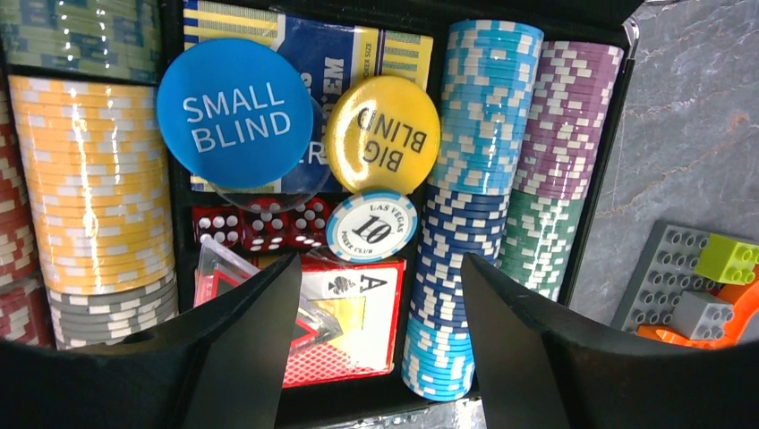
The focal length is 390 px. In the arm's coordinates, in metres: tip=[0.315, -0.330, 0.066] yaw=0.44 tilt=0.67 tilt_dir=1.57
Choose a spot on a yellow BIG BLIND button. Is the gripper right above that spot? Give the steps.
Yellow BIG BLIND button: pixel (383, 125)
Spot straight below the gripper: (364, 245)
Error right in the image ≈ 0.006 m
Error up in the image ≈ 0.051 m
Image right, in the arm's axes = (cos(yaw), sin(yaw)) = (cos(0.44), sin(0.44)) = (0.905, 0.426)
Image up, in the arm's axes = (-sin(yaw), cos(yaw)) = (-0.426, 0.905)
Move = error right × image right + error up × image up = 0.006 × (0.905, 0.426) + 0.051 × (-0.426, 0.905) = (-0.016, 0.049) m
New position = tip + move = (0.315, -0.330) + (-0.016, 0.049) = (0.299, -0.281) m
Distance to move = √((-0.016)² + 0.049²) = 0.052 m
Lined up (within 0.02 m)? 0.052 ≥ 0.02, so no
